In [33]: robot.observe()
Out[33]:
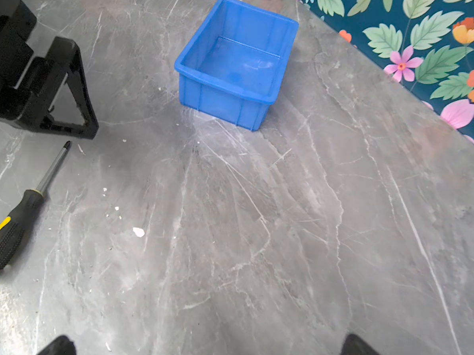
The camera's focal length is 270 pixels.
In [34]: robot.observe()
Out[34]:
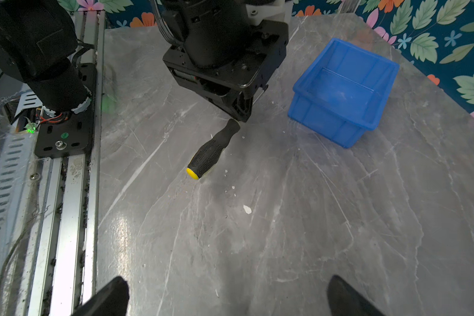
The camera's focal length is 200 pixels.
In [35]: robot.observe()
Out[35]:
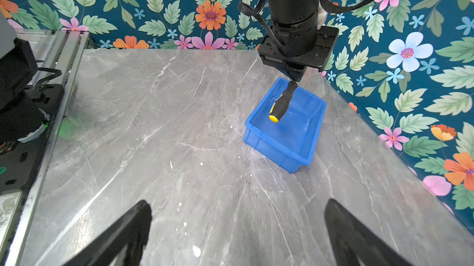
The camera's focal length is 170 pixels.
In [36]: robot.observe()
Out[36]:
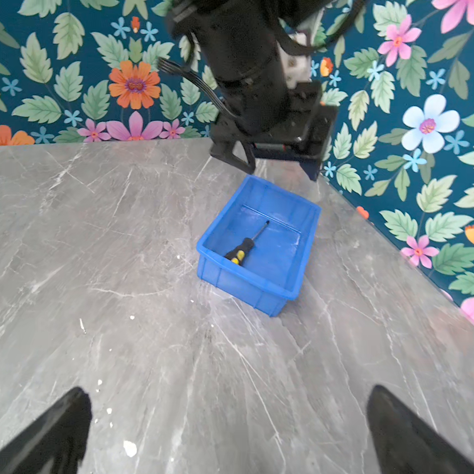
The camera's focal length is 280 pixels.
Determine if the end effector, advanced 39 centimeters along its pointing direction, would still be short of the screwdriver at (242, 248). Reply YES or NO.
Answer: NO
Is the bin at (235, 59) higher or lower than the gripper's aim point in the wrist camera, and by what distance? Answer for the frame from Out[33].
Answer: up: 7.6 centimeters
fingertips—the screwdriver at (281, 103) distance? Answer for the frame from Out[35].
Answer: about 23.8 centimeters
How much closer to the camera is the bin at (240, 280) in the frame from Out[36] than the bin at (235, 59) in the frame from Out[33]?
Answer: 10.8 centimeters
